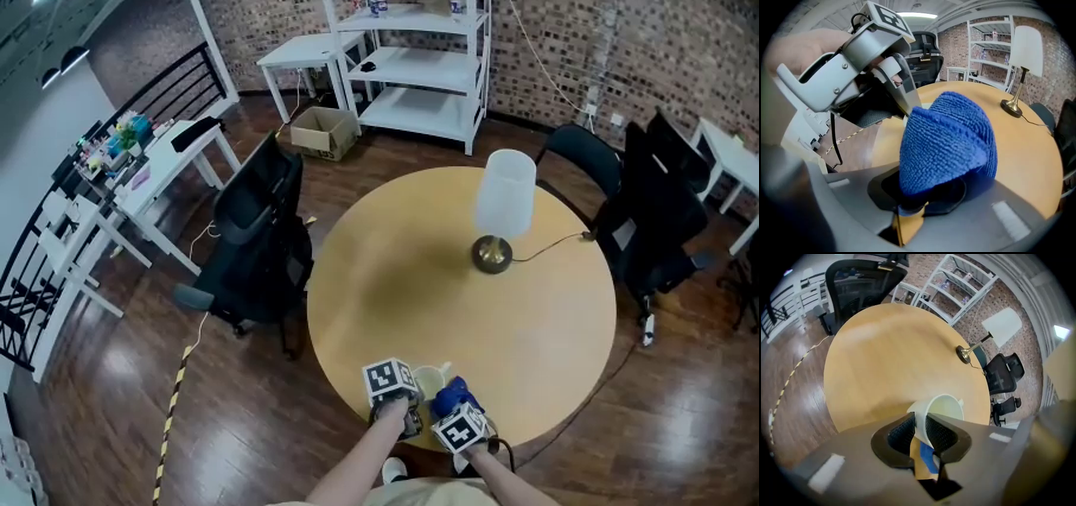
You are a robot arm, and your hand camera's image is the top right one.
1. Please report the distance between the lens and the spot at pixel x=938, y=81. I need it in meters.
3.416 meters
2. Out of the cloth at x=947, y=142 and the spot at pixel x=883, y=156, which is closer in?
The cloth at x=947, y=142
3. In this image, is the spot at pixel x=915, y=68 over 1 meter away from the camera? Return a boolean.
False
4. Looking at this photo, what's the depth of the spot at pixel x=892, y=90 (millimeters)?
85 millimeters
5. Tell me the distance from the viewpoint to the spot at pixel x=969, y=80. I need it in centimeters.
167.2 centimeters
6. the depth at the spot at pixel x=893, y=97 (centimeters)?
9.4 centimeters
